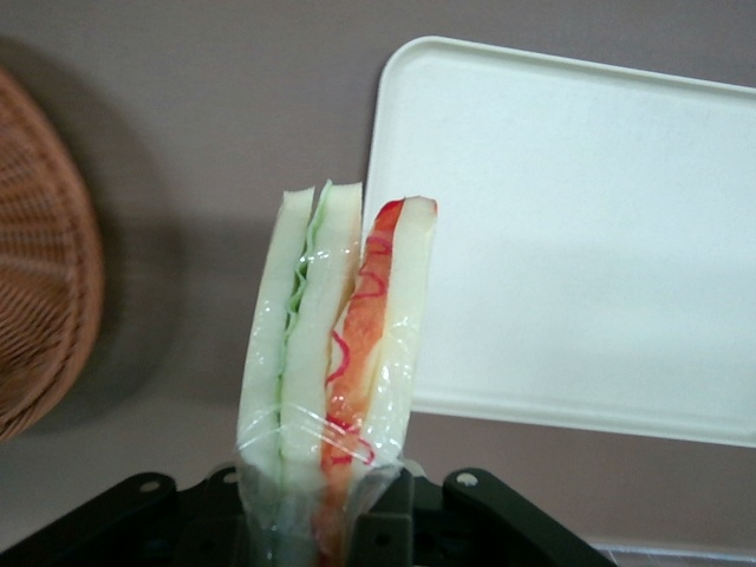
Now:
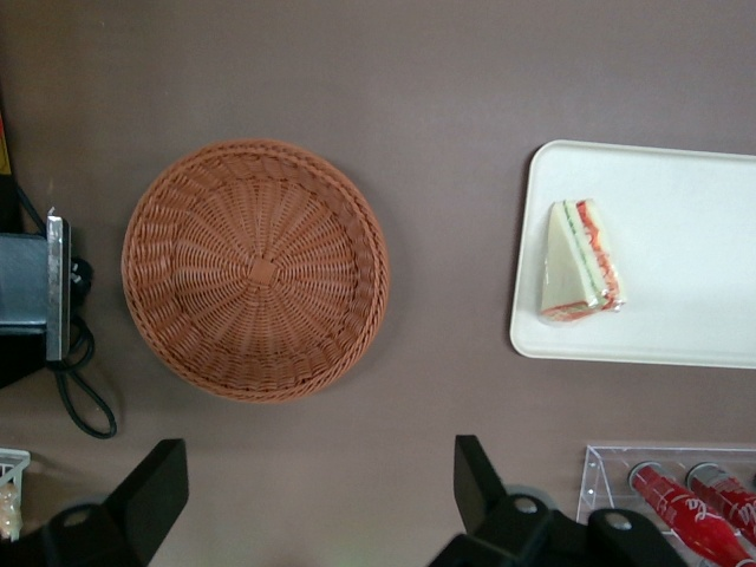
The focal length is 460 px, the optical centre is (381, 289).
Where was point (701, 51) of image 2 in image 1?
out of view
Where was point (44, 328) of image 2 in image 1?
out of view
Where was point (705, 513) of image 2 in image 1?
out of view
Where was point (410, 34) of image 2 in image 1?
out of view
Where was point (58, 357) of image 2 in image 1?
out of view
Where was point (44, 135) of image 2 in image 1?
out of view
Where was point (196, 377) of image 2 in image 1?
out of view
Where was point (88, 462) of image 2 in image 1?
out of view
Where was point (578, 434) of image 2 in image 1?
hidden
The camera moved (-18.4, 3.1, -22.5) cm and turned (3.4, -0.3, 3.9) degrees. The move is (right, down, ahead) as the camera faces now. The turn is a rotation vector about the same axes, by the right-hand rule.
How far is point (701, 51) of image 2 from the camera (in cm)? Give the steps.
Same point in image 1: out of view, so can't triangulate
Depth ≈ 52.8 cm
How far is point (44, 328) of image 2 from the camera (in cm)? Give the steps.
Same point in image 1: out of view, so can't triangulate
Depth ≈ 50.2 cm
